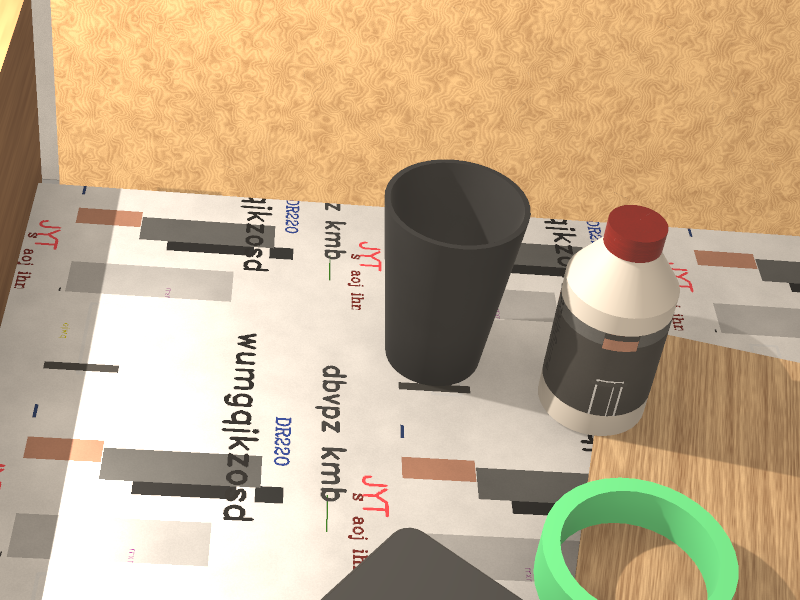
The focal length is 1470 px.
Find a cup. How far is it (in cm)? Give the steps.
Position in the image: (442, 277)
Endpoints: (457, 160), (457, 382)
Span in the image = 382 − 160 = 222 px
Actual span ≈ 12.0 cm
Depth = focal length × actual span / span in the image = 1470 × 12.0 / 222 = 79.5 cm
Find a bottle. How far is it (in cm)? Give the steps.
Position in the image: (610, 326)
Endpoints: (558, 303), (666, 335)
Span in the image = √((666 − 558)² + (335 − 303)²) = 113 px
Actual span ≈ 5.6 cm
Depth = focal length × actual span / span in the image = 1470 × 5.6 / 113 = 72.8 cm
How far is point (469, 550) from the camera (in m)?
0.713
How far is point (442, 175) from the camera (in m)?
0.778
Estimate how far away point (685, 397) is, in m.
0.809
